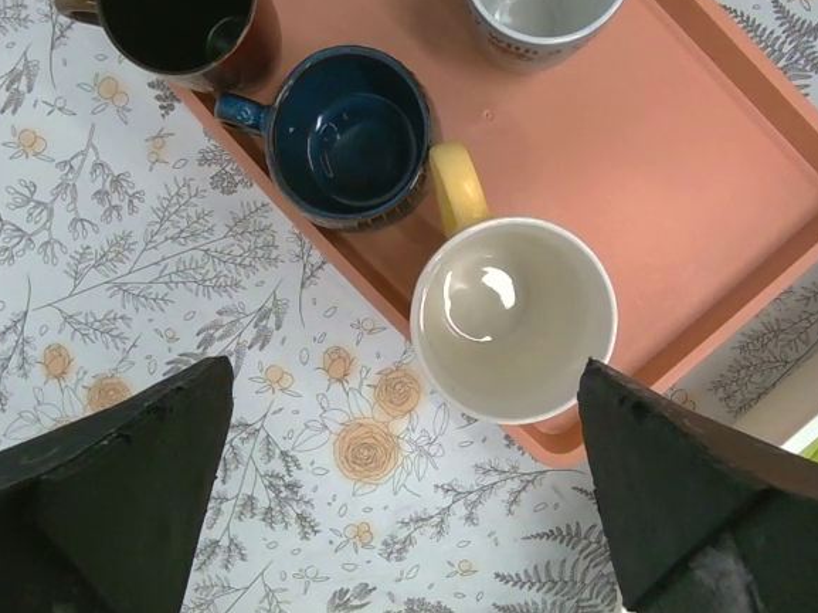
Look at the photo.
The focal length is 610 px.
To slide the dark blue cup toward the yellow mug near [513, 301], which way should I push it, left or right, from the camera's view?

right

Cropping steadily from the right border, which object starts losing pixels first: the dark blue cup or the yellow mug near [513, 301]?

the yellow mug

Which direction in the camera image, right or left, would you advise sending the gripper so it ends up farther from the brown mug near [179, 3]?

right

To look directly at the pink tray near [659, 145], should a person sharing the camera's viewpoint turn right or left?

right

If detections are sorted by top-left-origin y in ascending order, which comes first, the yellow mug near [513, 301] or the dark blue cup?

the dark blue cup

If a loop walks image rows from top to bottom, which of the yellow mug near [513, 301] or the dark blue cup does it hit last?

the yellow mug

